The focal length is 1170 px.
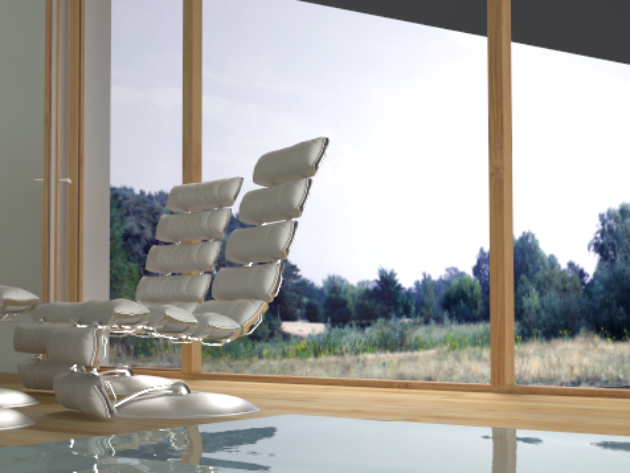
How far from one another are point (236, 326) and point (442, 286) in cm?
143

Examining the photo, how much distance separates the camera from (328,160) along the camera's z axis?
18.4ft

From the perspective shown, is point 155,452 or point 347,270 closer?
point 155,452

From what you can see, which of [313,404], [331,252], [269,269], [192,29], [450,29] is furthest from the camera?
[192,29]

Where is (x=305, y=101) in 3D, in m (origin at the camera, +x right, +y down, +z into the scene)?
(-0.05, -0.65, 5.72)

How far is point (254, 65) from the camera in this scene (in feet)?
19.5

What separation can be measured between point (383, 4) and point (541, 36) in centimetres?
87

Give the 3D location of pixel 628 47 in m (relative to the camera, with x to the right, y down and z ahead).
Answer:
(1.25, -0.76, 4.63)

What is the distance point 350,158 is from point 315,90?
1.32ft

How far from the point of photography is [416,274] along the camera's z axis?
17.2 ft

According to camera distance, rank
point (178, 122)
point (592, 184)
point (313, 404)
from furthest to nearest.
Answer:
1. point (178, 122)
2. point (592, 184)
3. point (313, 404)

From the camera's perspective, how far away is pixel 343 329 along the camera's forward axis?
217 inches

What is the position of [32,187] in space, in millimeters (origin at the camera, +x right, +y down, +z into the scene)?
(-1607, -279, 6816)

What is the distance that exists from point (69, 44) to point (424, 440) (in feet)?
13.3

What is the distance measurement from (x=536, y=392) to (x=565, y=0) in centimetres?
163

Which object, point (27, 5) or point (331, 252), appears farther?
point (27, 5)

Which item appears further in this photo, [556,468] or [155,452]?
[155,452]

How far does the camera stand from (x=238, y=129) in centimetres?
599

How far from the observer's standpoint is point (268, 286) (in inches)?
160

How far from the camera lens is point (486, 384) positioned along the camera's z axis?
4958mm

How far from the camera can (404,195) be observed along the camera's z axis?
17.4ft

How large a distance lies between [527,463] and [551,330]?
85.2 inches

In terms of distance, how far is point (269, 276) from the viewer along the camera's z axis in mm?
4057
